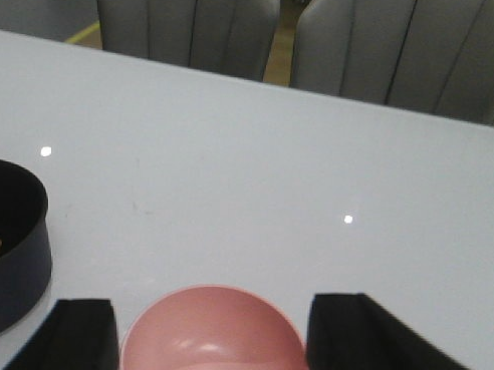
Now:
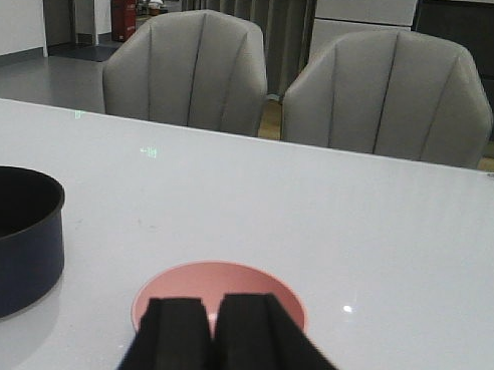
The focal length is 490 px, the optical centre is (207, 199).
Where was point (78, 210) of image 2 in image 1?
[68, 188]
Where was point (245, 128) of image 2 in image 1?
[253, 56]
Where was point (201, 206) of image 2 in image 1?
[201, 180]
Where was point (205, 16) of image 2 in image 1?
out of view
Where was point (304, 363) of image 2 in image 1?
on the gripper
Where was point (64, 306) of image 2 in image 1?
hidden
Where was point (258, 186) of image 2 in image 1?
[264, 150]
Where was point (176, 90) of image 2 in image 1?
[177, 9]
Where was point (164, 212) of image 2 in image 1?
[161, 189]
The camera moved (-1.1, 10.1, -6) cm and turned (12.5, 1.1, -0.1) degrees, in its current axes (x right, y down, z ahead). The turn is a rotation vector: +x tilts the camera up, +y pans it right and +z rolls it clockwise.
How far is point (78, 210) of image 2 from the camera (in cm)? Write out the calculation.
Same point in image 1: (68, 188)
Lens distortion: small
Corrected for the turn = (68, 188) rotated by (-12.5, -1.1, 0.1) degrees = (55, 296)
Shift in y = 296 - 210 = 86 px
Pixels from centre = 296 - 199 = 97 px
Depth = (focal length · move down - pixels from centre · move ahead) / shift = (490 · 10.1 - 97 · (-6)) / 86 = (4949 - (-582)) / 86 = 5531 / 86 = 64.3 cm
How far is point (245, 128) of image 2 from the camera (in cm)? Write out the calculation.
Same point in image 1: (253, 56)
Lens distortion: small
Corrected for the turn = (253, 56) rotated by (-12.5, -1.1, 0.1) degrees = (242, 167)
Shift in y = 167 - 128 = 39 px
Pixels from centre = 167 - 199 = -32 px
Depth = (focal length · move down - pixels from centre · move ahead) / shift = (490 · 10.1 - (-32) · (-6)) / 39 = (4949 - 192) / 39 = 4757 / 39 = 122.0 cm
